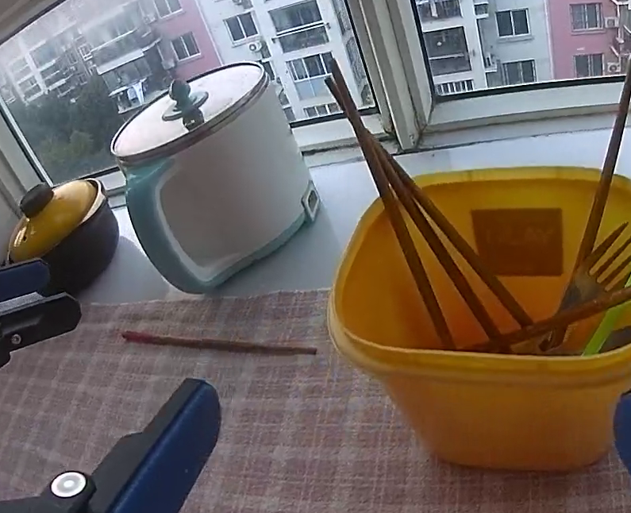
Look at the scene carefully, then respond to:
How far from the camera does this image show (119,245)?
61.2cm

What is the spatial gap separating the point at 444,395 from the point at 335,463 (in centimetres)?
14.6

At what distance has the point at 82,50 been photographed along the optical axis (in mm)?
602

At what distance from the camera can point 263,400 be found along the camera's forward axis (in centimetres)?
35.7

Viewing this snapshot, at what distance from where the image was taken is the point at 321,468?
0.300 meters

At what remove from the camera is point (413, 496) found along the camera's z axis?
10.38 inches

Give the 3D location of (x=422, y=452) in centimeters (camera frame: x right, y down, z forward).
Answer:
(6.3, 12.3, 28.3)

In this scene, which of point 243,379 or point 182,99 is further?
point 182,99

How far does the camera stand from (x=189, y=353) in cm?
41.9

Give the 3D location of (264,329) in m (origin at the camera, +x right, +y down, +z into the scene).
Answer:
(-0.044, 0.061, 0.409)

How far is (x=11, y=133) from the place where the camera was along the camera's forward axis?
2.368ft

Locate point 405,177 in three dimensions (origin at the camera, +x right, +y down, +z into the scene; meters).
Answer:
(0.045, -0.040, 0.241)

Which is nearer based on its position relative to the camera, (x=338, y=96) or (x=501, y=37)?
(x=338, y=96)

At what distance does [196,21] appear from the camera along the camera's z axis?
547 mm

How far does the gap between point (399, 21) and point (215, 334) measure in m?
0.354

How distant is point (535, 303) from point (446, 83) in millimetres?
345

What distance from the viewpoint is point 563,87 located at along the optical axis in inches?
19.10

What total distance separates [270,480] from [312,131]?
0.425 meters

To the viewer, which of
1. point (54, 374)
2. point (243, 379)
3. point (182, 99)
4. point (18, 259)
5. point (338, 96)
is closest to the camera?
point (338, 96)

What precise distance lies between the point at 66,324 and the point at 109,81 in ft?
1.749

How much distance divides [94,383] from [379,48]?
43.7 centimetres

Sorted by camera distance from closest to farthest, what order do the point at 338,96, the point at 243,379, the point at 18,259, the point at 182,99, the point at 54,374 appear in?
1. the point at 338,96
2. the point at 243,379
3. the point at 182,99
4. the point at 54,374
5. the point at 18,259

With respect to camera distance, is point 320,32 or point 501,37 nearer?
point 501,37
